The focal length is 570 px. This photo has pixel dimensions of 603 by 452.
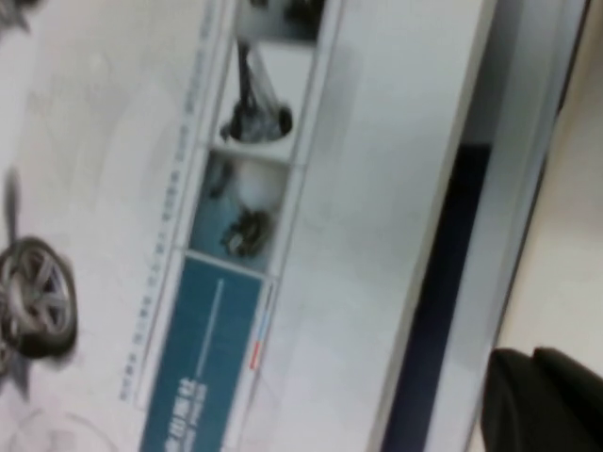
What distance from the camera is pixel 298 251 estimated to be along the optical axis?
0.129 meters

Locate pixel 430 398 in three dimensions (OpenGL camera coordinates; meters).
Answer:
(0.031, -0.039, -0.138)

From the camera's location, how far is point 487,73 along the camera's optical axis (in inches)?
5.18

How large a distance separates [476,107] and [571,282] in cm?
7.3

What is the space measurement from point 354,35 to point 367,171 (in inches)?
1.16

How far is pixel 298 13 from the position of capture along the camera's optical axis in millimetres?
128

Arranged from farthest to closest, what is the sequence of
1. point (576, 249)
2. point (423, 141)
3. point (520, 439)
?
point (576, 249), point (423, 141), point (520, 439)

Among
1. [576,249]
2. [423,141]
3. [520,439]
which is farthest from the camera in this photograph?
[576,249]

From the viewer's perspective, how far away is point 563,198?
0.176 metres

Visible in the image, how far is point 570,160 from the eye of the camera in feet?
0.575

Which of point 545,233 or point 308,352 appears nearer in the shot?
point 308,352

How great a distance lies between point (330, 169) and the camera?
0.126 meters

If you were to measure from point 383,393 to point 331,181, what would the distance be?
48 millimetres

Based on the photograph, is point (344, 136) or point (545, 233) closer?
point (344, 136)

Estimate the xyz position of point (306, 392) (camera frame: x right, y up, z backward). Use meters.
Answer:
(0.002, -0.035, -0.130)

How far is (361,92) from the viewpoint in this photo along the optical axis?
12.3cm

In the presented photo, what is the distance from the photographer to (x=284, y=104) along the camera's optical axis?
0.130m

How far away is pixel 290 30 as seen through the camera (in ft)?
0.422

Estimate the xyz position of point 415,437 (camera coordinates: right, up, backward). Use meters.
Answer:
(0.028, -0.048, -0.139)

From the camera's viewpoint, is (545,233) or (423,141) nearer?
(423,141)

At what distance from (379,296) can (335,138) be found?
0.117 ft

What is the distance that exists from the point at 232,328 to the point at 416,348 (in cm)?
4.5
